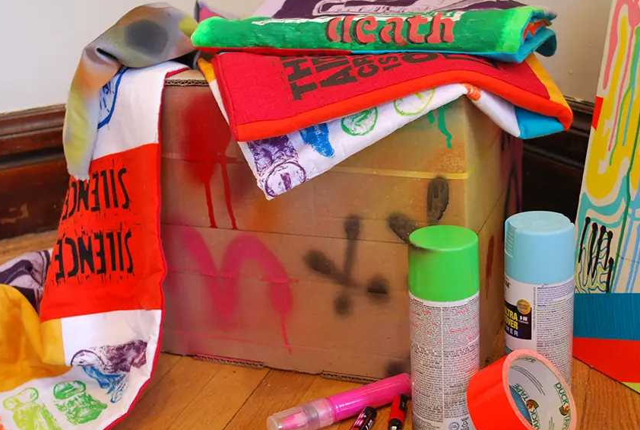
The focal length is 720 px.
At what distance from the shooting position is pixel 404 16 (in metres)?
0.77

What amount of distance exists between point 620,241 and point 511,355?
223 mm

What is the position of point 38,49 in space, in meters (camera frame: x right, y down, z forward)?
(-0.47, -0.28, 1.19)

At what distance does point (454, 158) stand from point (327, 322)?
24 cm

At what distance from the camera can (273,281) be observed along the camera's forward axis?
816 millimetres

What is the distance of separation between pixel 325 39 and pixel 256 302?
307mm

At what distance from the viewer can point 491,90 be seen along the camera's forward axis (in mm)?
690

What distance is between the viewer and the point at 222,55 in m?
0.77

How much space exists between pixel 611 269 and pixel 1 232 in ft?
3.20

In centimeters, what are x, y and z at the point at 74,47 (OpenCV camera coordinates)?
(-42, -29, 122)

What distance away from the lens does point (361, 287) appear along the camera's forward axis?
0.78 m

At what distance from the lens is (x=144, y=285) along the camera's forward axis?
81 cm

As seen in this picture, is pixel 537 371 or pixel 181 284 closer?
pixel 537 371

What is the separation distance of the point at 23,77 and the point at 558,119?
0.88 meters

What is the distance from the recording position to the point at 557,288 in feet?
2.33

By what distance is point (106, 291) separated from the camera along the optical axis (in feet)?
2.73

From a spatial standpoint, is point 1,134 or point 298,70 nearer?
point 298,70

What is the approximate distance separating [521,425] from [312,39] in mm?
437

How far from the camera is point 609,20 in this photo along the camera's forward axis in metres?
0.83

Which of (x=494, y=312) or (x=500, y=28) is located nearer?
(x=500, y=28)

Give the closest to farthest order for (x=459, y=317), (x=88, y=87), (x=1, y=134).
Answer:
(x=459, y=317), (x=88, y=87), (x=1, y=134)

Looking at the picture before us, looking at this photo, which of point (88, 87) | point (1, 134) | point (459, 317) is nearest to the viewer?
point (459, 317)

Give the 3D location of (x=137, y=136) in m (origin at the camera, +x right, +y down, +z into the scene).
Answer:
(-0.20, -0.09, 0.80)
